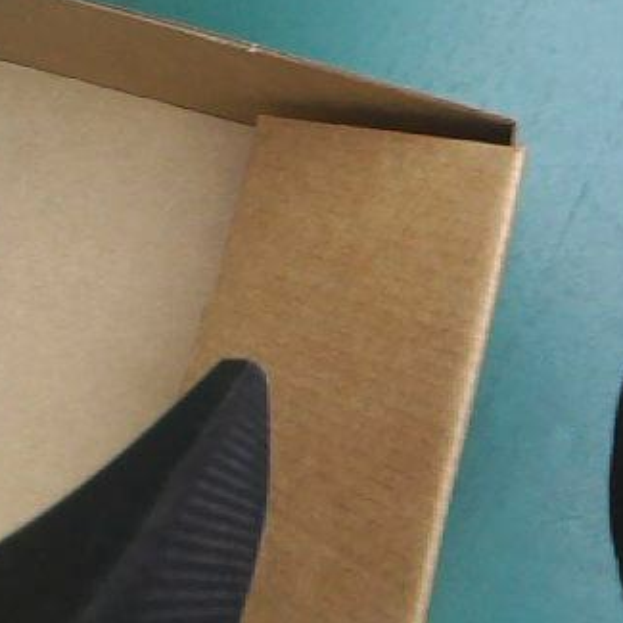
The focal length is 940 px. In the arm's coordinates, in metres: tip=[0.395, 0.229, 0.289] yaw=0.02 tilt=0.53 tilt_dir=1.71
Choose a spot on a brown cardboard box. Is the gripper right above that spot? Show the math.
Brown cardboard box: at (85, 202)
Spot straight below the gripper: (460, 390)
Error right in the image ~ -0.132 m
Error up in the image ~ 0.055 m
Image right, in the arm's axes = (cos(yaw), sin(yaw)) = (cos(0.02), sin(0.02)) = (1.000, 0.020)
Image up, in the arm's axes = (-sin(yaw), cos(yaw)) = (-0.020, 1.000)
Move = error right * image right + error up * image up = -0.132 * (1.000, 0.020) + 0.055 * (-0.020, 1.000) = (-0.133, 0.052) m
Goal = tip + move = (0.395, 0.229) + (-0.133, 0.052) = (0.262, 0.281) m
Length of the move = sqrt((-0.133)**2 + 0.052**2) = 0.143 m
Lined up (within 0.02 m)? 0.143 >= 0.02, so no
